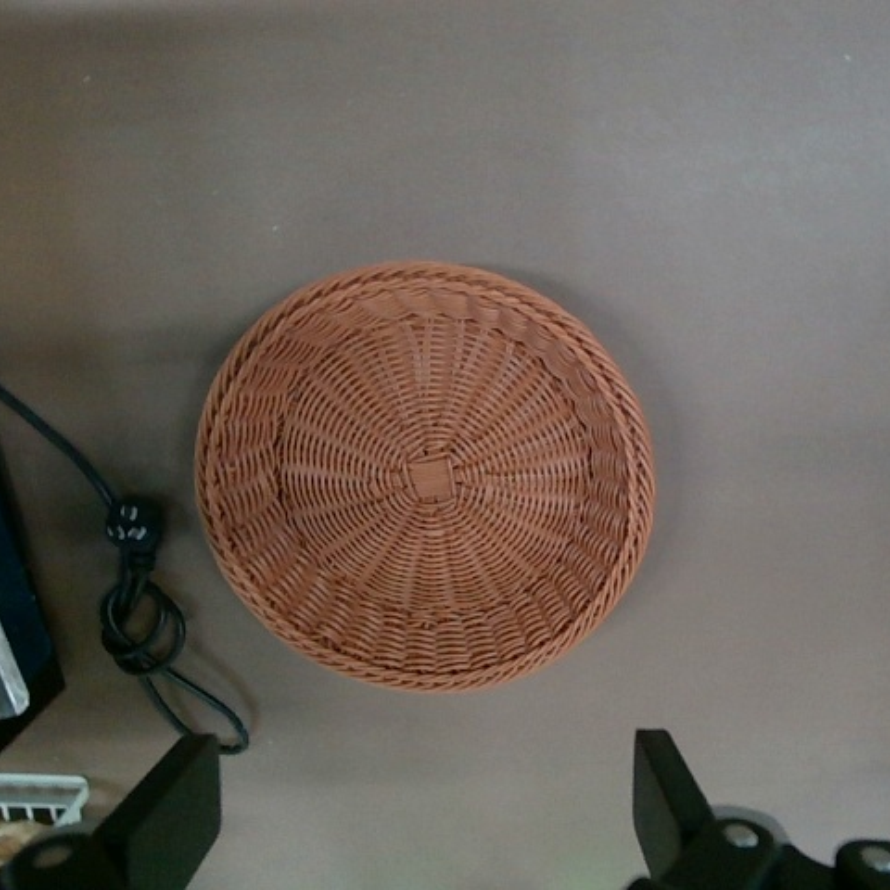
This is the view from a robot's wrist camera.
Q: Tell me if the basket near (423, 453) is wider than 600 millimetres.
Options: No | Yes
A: No
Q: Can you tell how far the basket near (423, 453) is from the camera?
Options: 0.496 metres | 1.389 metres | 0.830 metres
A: 0.496 metres
